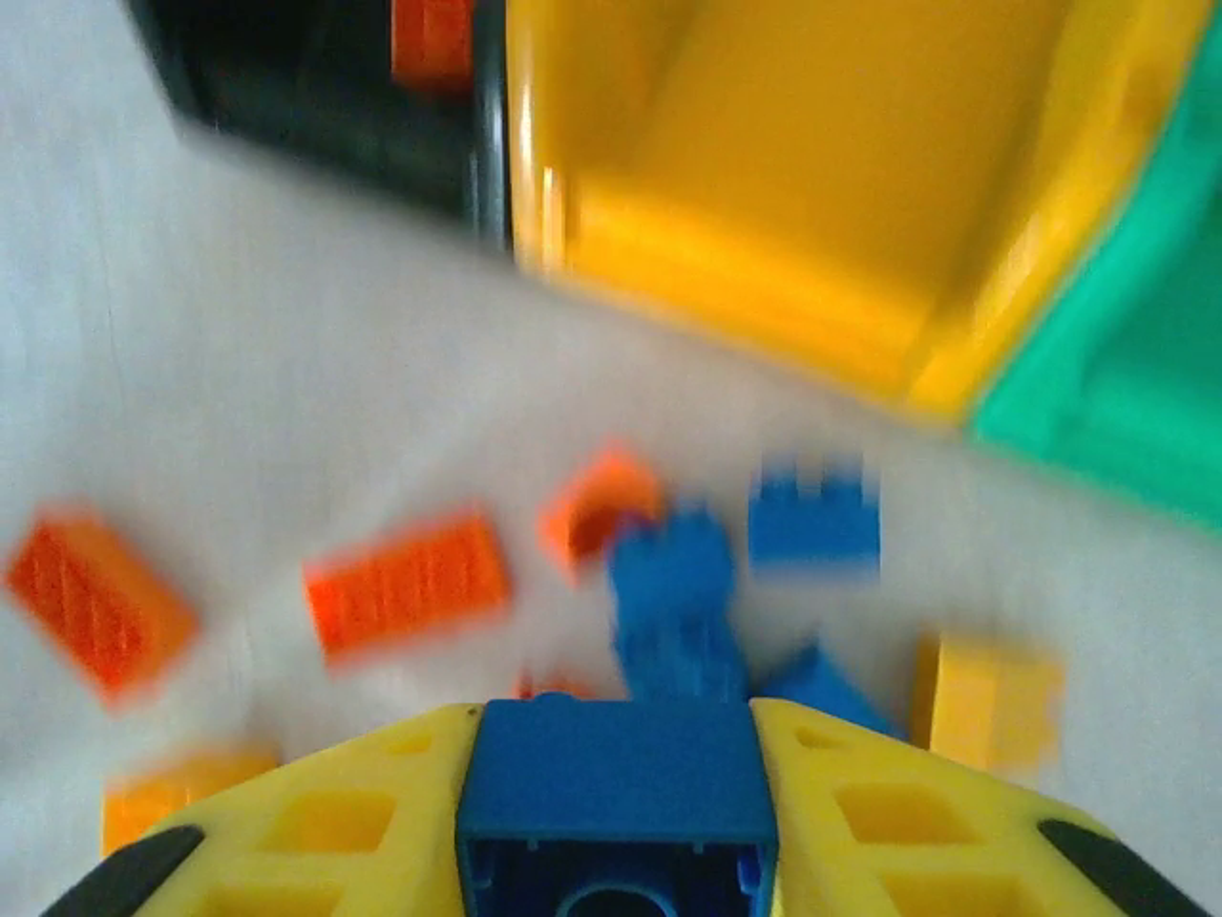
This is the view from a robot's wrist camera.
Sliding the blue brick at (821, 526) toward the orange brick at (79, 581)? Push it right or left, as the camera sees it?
left
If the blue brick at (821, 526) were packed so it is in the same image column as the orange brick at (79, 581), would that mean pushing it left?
yes
